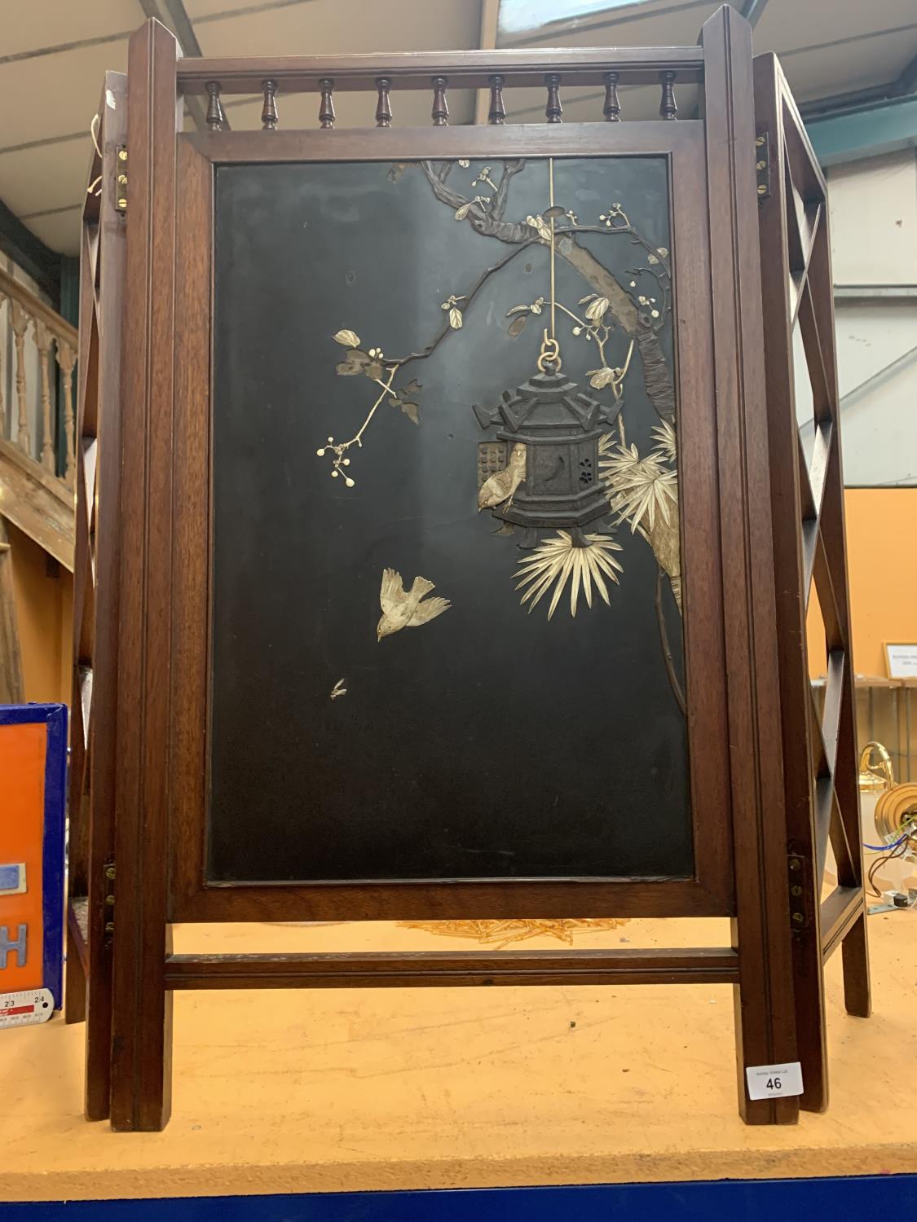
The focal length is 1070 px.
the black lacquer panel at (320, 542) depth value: 794 mm
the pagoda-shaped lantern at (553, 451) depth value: 797 mm
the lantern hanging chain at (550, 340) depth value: 803 mm
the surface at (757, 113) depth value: 805 mm
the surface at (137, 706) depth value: 773 mm
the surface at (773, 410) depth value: 794 mm
